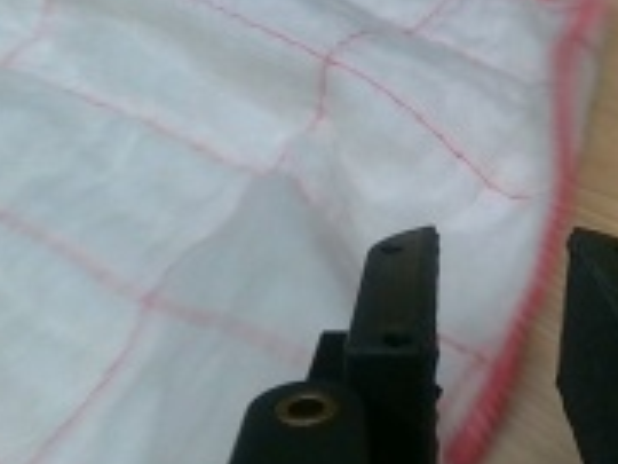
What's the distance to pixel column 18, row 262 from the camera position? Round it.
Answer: Approximately 19 cm.
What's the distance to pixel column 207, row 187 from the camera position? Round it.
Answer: Approximately 20 cm.
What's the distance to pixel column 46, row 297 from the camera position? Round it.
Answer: Approximately 18 cm.
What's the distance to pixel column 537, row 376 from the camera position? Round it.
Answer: Approximately 16 cm.
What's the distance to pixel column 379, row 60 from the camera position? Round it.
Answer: Approximately 21 cm.
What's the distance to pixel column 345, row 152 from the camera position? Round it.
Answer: Approximately 20 cm.
